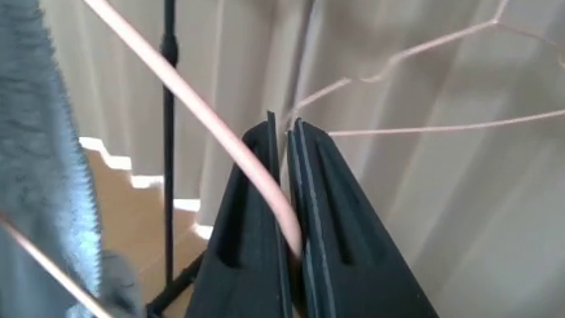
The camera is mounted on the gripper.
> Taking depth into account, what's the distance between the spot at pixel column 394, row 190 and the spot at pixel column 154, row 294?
about 73.5 cm
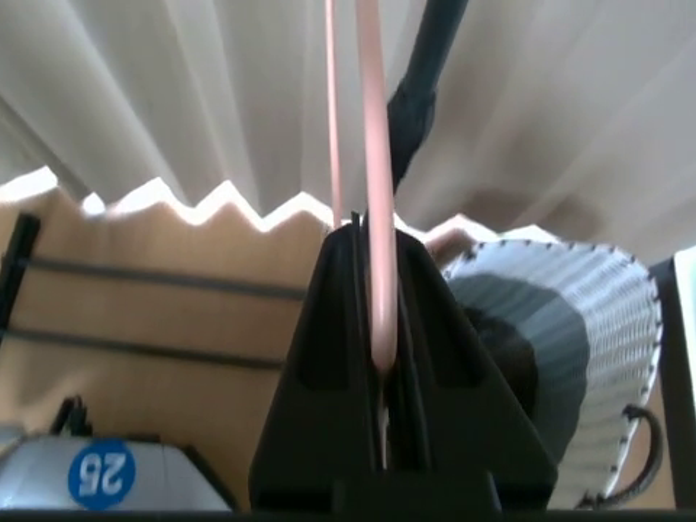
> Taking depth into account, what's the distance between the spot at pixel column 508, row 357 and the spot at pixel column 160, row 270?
about 73.7 cm
